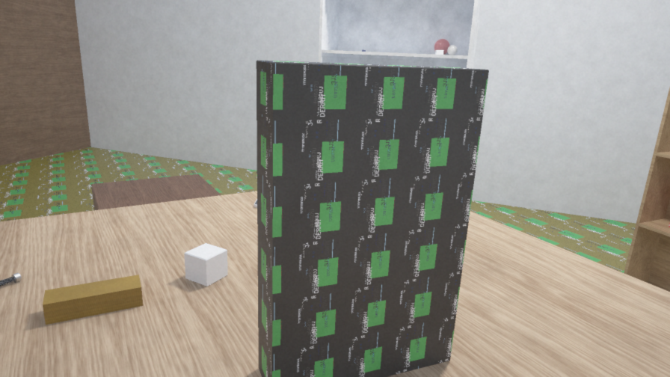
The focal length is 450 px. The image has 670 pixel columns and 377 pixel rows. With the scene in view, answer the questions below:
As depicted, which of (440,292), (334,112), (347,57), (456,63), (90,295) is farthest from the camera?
(347,57)

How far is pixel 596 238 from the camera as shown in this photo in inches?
99.47

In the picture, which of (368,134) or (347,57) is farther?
(347,57)

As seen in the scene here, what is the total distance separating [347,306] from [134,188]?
6.662 feet

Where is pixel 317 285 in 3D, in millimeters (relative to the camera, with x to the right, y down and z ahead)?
(-16, 86, 403)

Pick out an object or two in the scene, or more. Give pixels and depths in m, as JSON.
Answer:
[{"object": "box", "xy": [362, 214], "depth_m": 0.400}, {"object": "block", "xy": [92, 298], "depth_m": 0.544}, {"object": "bolt", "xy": [11, 279], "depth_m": 0.609}, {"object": "cube", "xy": [206, 264], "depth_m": 0.617}]

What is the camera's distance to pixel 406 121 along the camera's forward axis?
39.0cm

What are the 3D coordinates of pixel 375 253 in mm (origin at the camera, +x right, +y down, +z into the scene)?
(38, 60, 417)

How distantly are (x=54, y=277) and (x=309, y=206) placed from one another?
1.531 feet

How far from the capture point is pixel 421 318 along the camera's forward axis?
46.1cm

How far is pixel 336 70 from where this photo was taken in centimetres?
35.4

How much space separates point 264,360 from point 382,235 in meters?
0.170

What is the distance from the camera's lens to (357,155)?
38.2 cm

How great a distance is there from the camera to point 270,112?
352 millimetres

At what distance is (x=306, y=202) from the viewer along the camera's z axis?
37.6 centimetres

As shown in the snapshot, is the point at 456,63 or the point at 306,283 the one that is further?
the point at 456,63

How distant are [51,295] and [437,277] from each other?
450 mm

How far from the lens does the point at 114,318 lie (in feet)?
1.793
